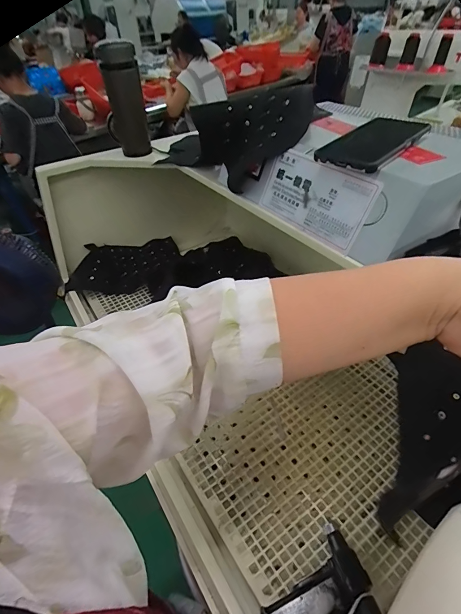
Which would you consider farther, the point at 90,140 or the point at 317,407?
the point at 90,140

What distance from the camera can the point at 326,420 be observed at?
0.56 m

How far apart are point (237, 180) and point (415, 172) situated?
25.7 cm

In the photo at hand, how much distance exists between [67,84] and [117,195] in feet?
5.43

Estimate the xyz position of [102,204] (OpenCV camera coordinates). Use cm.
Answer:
(-30.6, -24.5, 78.7)

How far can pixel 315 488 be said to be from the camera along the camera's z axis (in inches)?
18.86

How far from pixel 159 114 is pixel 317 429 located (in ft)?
7.28

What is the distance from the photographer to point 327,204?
1.377 ft

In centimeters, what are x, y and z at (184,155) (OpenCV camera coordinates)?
(-10.3, -33.5, 72.8)

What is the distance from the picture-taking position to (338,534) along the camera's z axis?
417 millimetres

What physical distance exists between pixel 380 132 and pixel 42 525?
0.51 meters

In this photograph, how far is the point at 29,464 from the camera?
6.21 inches

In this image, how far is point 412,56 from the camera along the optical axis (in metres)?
1.03

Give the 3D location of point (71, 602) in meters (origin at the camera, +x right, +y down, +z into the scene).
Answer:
(-0.087, 0.160, 0.179)

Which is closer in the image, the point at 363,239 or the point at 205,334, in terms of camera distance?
the point at 205,334

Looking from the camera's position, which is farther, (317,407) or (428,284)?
(317,407)

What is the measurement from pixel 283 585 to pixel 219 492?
0.13 m

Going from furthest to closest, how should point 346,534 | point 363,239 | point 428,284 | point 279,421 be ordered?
point 279,421, point 346,534, point 363,239, point 428,284

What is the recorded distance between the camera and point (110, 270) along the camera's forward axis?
82.3cm

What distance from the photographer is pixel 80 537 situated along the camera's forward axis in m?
0.20

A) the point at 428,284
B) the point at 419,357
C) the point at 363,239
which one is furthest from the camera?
the point at 363,239

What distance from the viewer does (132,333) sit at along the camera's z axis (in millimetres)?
224

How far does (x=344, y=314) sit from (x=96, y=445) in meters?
0.18
